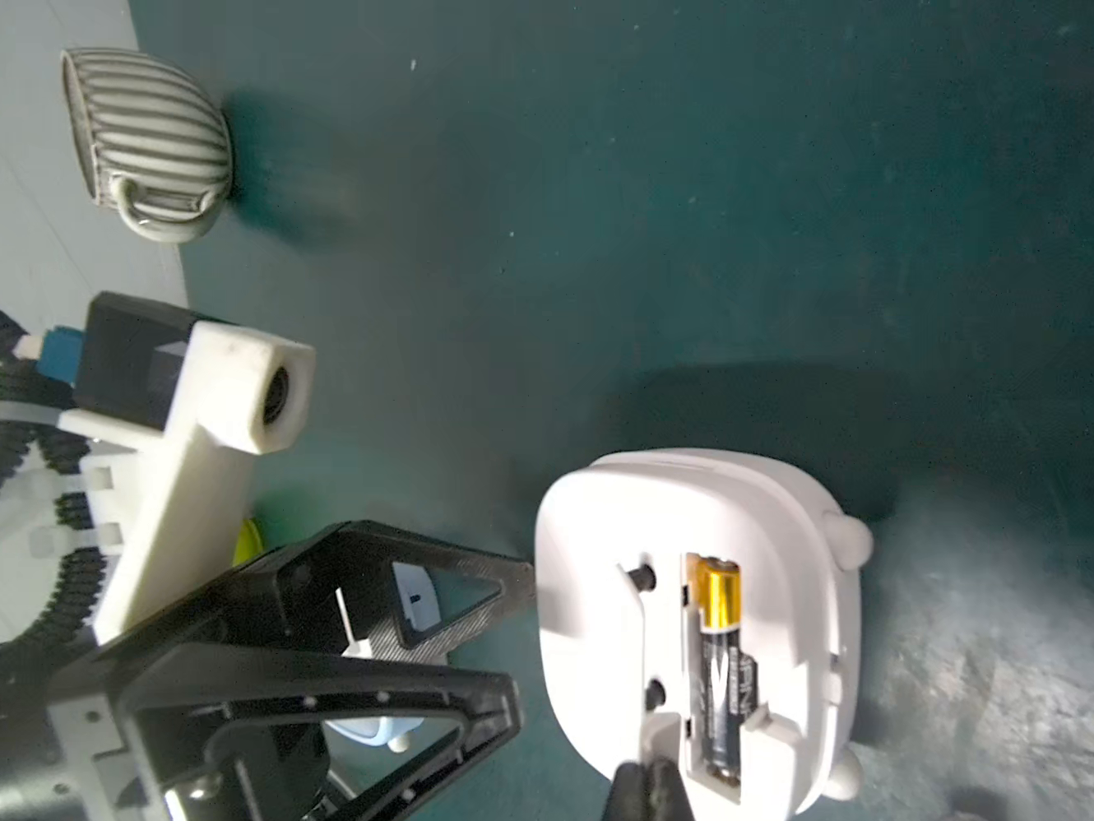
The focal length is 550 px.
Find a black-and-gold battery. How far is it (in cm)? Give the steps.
Position in the image: (728, 673)
Endpoints: (725, 561), (727, 783)
Span in the image = sqrt((727 - 725)**2 + (783 - 561)**2) = 222 px
Physical span ~ 5.4 cm
Depth = focal length * physical span / span in the image = 550 * 5.4 / 222 = 13.4 cm
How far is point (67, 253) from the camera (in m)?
0.52
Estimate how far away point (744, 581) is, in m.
0.13
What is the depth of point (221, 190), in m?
0.40
